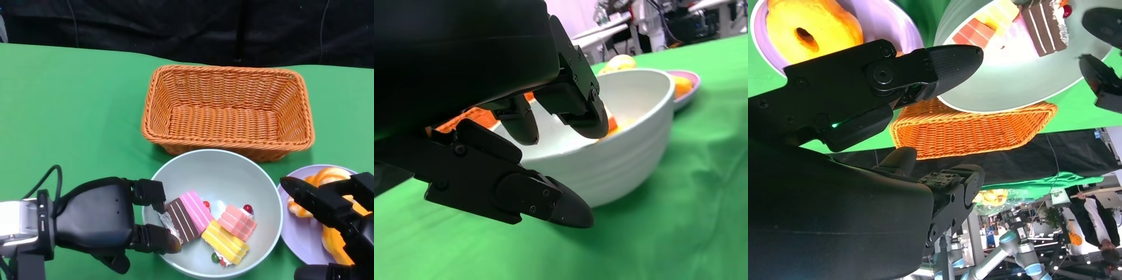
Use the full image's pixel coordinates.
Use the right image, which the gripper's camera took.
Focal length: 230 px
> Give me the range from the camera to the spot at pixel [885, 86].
The depth is 7.8 centimetres.
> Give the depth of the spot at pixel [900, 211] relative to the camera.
Its depth is about 6.9 centimetres.
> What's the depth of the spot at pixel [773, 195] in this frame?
The camera is 4.9 centimetres from the spot at pixel [773, 195].
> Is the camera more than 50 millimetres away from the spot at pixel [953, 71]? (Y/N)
Y
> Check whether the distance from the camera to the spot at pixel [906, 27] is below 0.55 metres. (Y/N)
Y
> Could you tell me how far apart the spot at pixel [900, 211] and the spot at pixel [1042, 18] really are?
They're about 27.9 centimetres apart.
